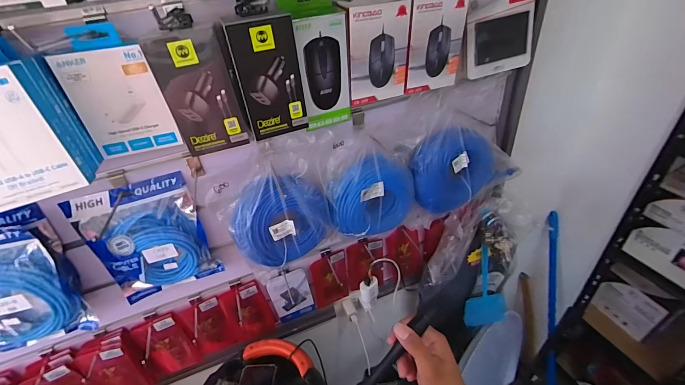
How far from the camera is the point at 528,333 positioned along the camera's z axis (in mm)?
1219

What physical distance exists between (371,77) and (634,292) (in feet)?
3.55

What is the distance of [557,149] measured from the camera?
94.9 cm

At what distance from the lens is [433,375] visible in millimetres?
396

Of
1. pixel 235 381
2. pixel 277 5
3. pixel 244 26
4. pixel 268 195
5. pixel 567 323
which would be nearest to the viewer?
pixel 244 26

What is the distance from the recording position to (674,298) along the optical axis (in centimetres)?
88.3

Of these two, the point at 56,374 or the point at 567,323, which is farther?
the point at 567,323

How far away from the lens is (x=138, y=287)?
587 mm

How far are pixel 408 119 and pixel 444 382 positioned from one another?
1.385 feet

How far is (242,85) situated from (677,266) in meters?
1.10

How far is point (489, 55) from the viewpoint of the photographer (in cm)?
56.9

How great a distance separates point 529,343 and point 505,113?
1002 mm

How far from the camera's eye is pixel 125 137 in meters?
0.42

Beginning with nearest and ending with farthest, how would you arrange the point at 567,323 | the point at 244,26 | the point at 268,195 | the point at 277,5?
the point at 244,26
the point at 277,5
the point at 268,195
the point at 567,323

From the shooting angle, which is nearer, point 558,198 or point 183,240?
point 183,240

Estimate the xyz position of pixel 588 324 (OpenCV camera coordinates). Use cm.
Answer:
(81.1, 43.5, 106.9)

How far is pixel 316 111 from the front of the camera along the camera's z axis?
19.65 inches

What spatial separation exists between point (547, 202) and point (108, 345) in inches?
47.66

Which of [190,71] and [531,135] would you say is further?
[531,135]

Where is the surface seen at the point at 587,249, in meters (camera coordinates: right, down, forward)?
(0.730, 0.169, 0.963)

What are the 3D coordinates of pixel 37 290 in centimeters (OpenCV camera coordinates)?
(-45.1, 14.5, 48.0)

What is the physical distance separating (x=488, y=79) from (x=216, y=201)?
21.70 inches

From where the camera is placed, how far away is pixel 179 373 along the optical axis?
71.4 centimetres
